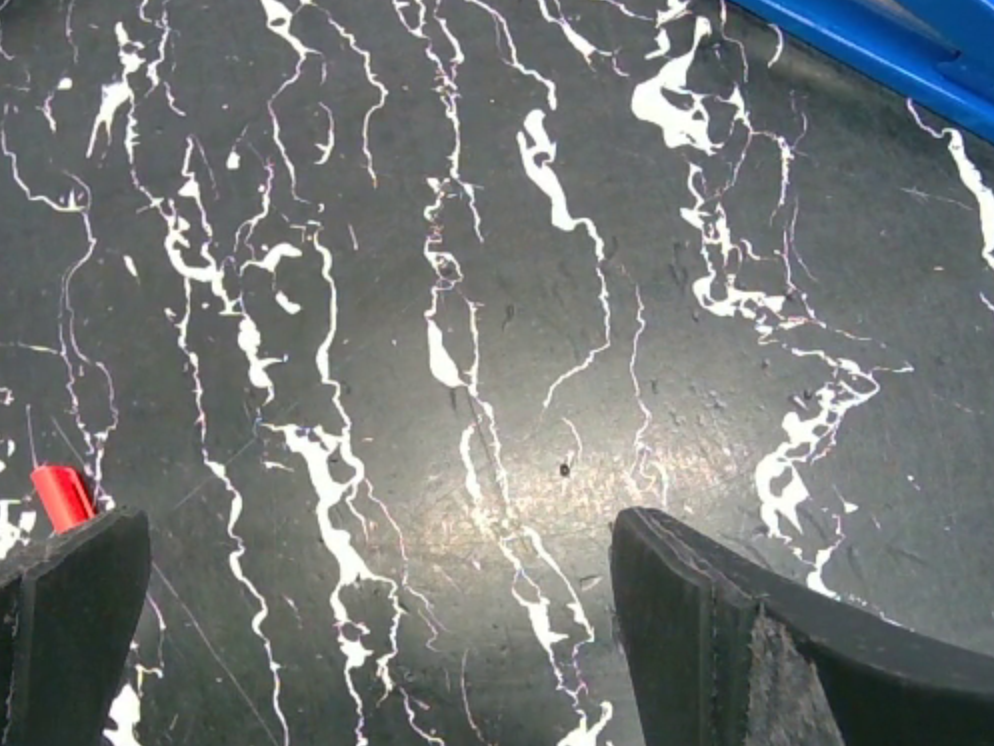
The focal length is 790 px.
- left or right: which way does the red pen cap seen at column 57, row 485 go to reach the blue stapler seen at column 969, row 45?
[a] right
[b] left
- a
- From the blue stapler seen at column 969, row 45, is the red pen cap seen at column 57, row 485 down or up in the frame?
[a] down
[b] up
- a
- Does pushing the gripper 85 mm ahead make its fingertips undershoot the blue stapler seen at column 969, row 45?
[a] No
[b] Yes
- b
